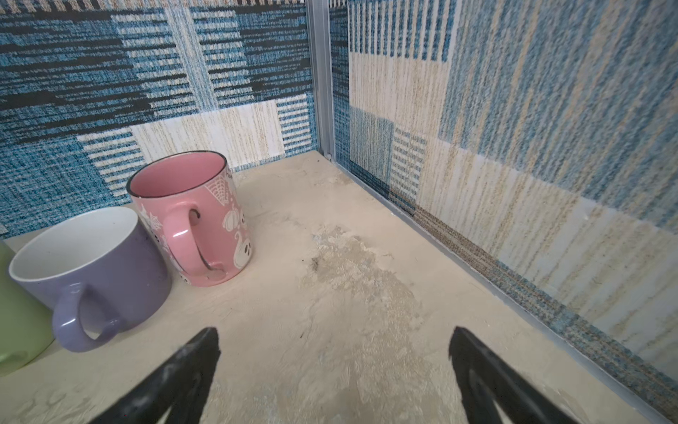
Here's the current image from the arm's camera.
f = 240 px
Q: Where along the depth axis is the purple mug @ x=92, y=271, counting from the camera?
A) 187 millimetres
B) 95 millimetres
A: A
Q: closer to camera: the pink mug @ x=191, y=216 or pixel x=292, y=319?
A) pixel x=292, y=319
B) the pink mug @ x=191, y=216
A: B
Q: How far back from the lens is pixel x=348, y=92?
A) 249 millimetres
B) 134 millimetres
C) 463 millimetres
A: C
